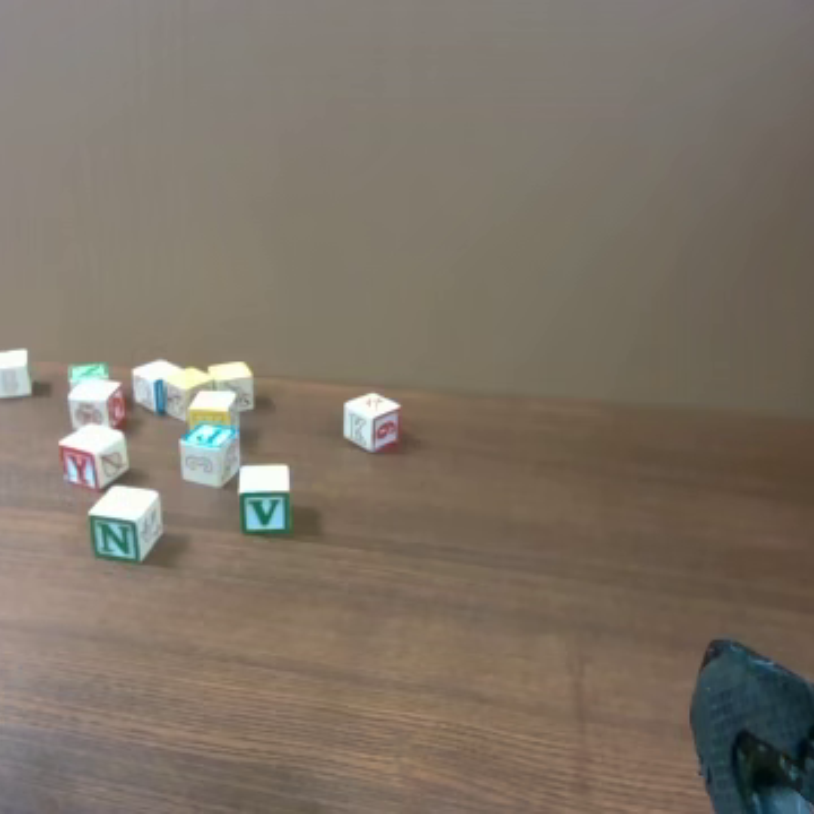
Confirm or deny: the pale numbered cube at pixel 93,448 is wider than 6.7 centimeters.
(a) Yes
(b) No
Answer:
(b) No
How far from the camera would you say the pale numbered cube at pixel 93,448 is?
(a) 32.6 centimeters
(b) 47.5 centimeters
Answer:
(b) 47.5 centimeters
